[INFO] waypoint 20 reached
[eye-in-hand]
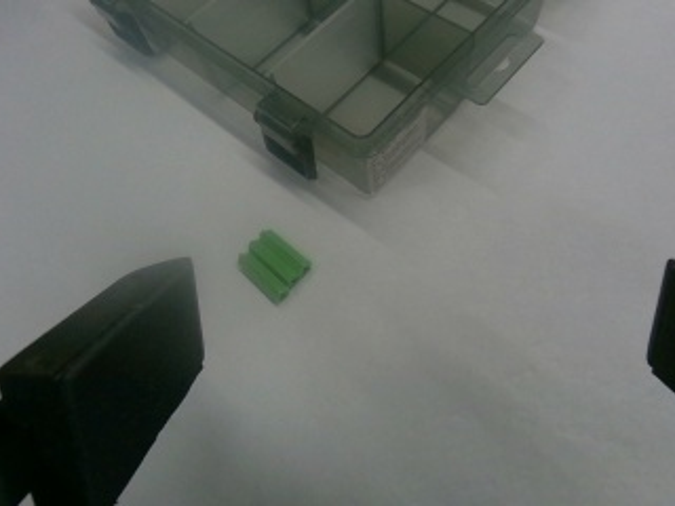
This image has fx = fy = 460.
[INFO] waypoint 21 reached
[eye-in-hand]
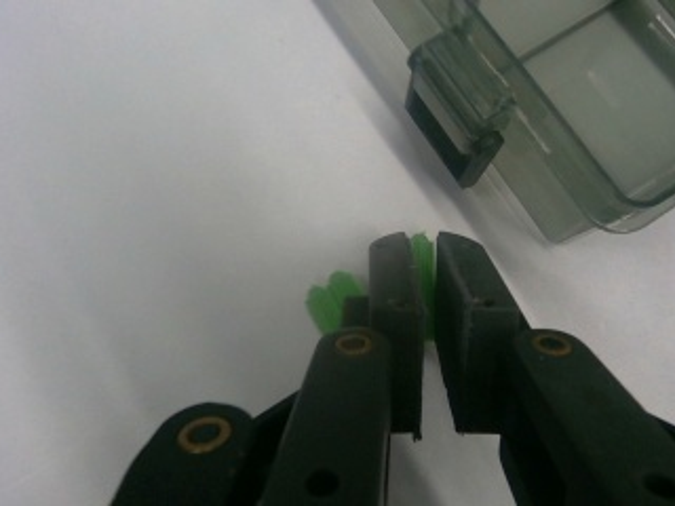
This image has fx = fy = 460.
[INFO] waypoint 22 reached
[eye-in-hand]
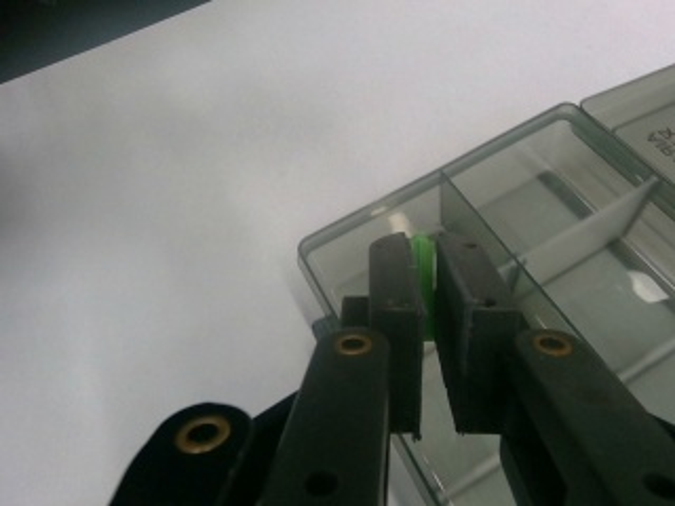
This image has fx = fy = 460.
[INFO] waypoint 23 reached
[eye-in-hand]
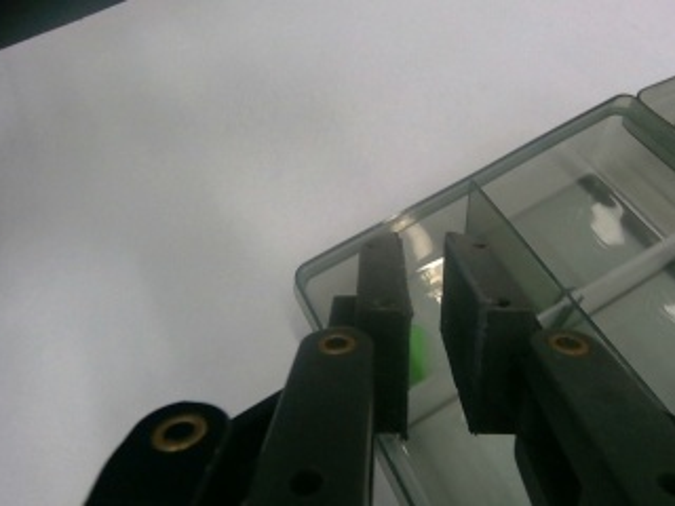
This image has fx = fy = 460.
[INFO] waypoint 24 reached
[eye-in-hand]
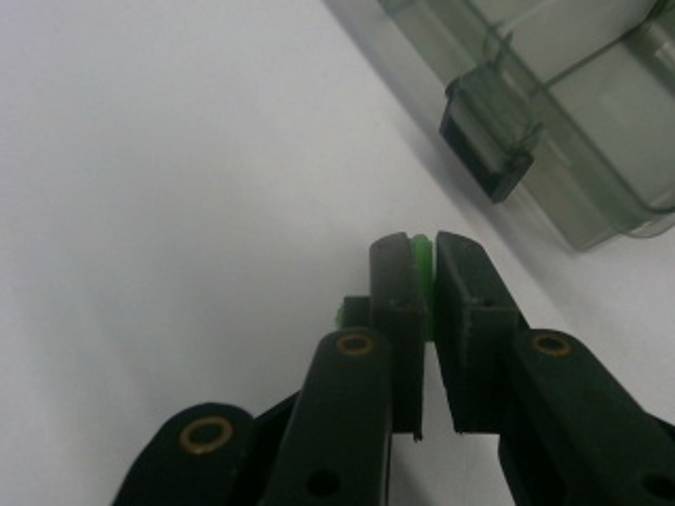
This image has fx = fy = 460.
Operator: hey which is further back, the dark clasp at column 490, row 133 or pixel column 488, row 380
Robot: The dark clasp at column 490, row 133, it's more distant.
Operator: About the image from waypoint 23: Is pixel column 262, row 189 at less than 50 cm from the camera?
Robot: yes
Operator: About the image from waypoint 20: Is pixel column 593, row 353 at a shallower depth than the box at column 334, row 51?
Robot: yes
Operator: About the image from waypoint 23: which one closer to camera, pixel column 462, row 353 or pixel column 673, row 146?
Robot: pixel column 462, row 353
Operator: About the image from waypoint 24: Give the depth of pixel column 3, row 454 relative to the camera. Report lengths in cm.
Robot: I'd say 13.4 cm.
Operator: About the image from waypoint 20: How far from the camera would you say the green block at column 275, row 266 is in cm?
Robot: Approximately 18.2 cm.
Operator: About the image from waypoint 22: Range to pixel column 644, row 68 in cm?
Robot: I'd estimate 23.7 cm.
